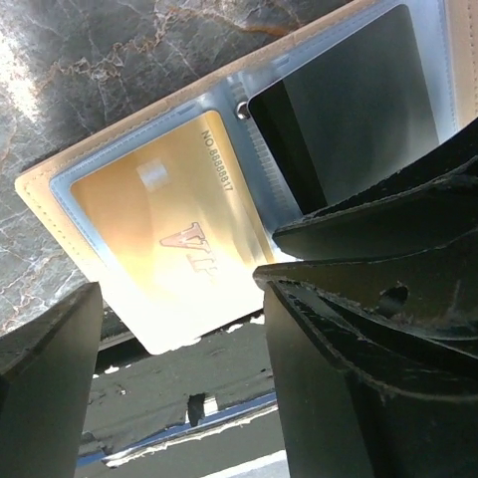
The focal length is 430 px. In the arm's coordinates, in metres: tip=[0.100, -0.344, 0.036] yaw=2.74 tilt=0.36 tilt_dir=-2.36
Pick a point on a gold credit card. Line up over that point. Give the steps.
Gold credit card: at (177, 239)
Where the gripper would land: (174, 258)
Error right in the picture ≈ 0.001 m
Error up in the picture ≈ 0.009 m
Picture right, in the arm's axes = (cos(yaw), sin(yaw)) = (cos(2.74), sin(2.74)) = (-0.920, 0.391)
Picture up, in the arm's axes = (-sin(yaw), cos(yaw)) = (-0.391, -0.920)
Move = error right · picture right + error up · picture up = 0.001 · (-0.920, 0.391) + 0.009 · (-0.391, -0.920) = (-0.004, -0.008) m
Target = tip + move = (0.100, -0.344) + (-0.004, -0.008) = (0.096, -0.352) m
Length of the move = √((-0.004)² + (-0.008)²) = 0.009 m
Lined up already (within 0.02 m)? 0.009 < 0.02, so yes
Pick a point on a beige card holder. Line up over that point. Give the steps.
Beige card holder: at (43, 193)
Where the gripper would land: (174, 258)
Error right in the picture ≈ -0.045 m
Error up in the picture ≈ 0.030 m
Picture right, in the arm's axes = (cos(yaw), sin(yaw)) = (cos(2.74), sin(2.74)) = (-0.920, 0.391)
Picture up, in the arm's axes = (-sin(yaw), cos(yaw)) = (-0.391, -0.920)
Move = error right · picture right + error up · picture up = -0.045 · (-0.920, 0.391) + 0.030 · (-0.391, -0.920) = (0.030, -0.045) m
Target = tip + move = (0.100, -0.344) + (0.030, -0.045) = (0.130, -0.389) m
Length of the move = √(0.030² + (-0.045)²) = 0.054 m
Lined up already (within 0.02 m)? 0.054 ≥ 0.02, so no
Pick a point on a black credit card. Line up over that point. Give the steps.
Black credit card: at (356, 99)
Where the gripper would land: (174, 258)
Error right in the picture ≈ 0.061 m
Error up in the picture ≈ 0.059 m
Picture right, in the arm's axes = (cos(yaw), sin(yaw)) = (cos(2.74), sin(2.74)) = (-0.920, 0.391)
Picture up, in the arm's axes = (-sin(yaw), cos(yaw)) = (-0.391, -0.920)
Move = error right · picture right + error up · picture up = 0.061 · (-0.920, 0.391) + 0.059 · (-0.391, -0.920) = (-0.079, -0.030) m
Target = tip + move = (0.100, -0.344) + (-0.079, -0.030) = (0.021, -0.374) m
Length of the move = √((-0.079)² + (-0.030)²) = 0.085 m
Lined up already (within 0.02 m)? 0.085 ≥ 0.02, so no
